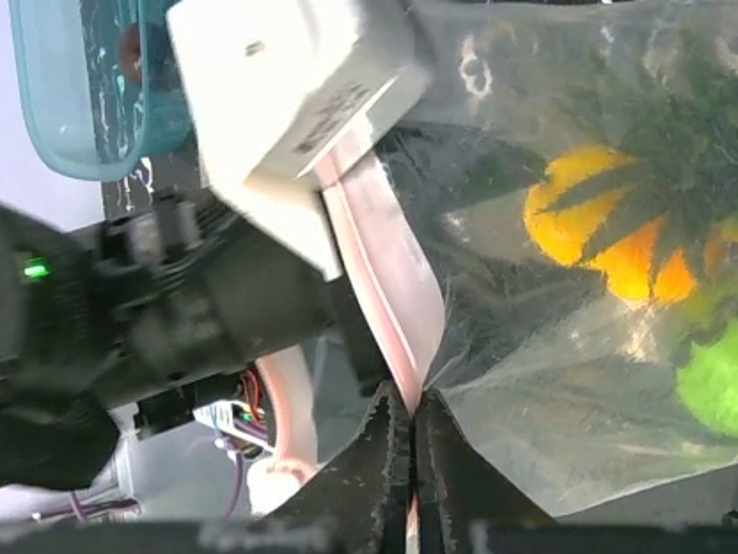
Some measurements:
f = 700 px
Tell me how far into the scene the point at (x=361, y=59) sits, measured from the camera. 13.3 centimeters
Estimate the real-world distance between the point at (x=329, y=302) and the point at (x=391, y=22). 9.1 centimeters
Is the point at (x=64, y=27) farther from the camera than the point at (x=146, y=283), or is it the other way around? the point at (x=64, y=27)
